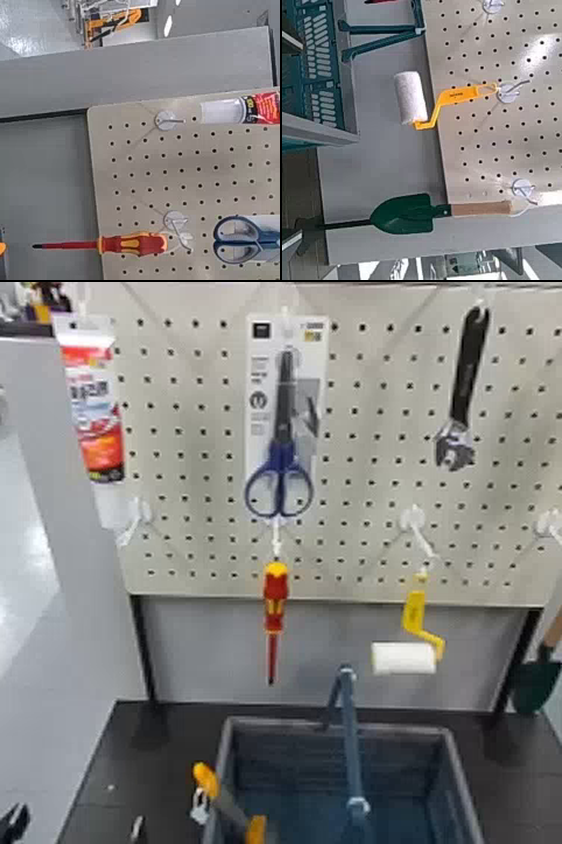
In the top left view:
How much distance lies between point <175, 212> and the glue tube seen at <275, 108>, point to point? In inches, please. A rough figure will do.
9 in
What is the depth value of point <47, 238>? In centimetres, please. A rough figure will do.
47 cm
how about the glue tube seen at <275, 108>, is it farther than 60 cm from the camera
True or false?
False
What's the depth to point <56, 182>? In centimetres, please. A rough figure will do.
47 cm
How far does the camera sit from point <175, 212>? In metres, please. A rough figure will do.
0.45 m
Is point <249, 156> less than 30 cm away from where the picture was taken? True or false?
False
